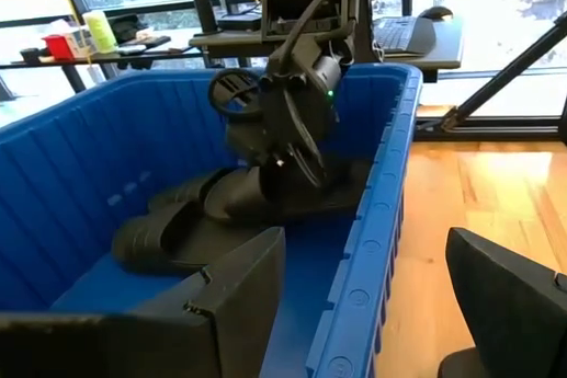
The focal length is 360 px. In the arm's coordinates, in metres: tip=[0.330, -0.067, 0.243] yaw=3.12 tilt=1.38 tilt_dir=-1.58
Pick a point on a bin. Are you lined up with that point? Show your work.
Bin: at (78, 163)
Going straight down, the gripper lands at: (368, 331)
Gap right in the image ~ -0.296 m
Gap up in the image ~ 0.257 m
Image right, in the arm's axes = (cos(yaw), sin(yaw)) = (cos(3.12), sin(3.12)) = (-1.000, 0.022)
Image up, in the arm's axes = (-sin(yaw), cos(yaw)) = (-0.022, -1.000)
Move = gap right * image right + gap up * image up = -0.296 * (-1.000, 0.022) + 0.257 * (-0.022, -1.000) = (0.290, -0.264) m
Goal = tip + move = (0.330, -0.067) + (0.290, -0.264) = (0.620, -0.331) m
Distance to move = sqrt(0.290**2 + (-0.264)**2) = 0.392 m
Lined up (within 0.02 m)? 0.392 >= 0.02, so no
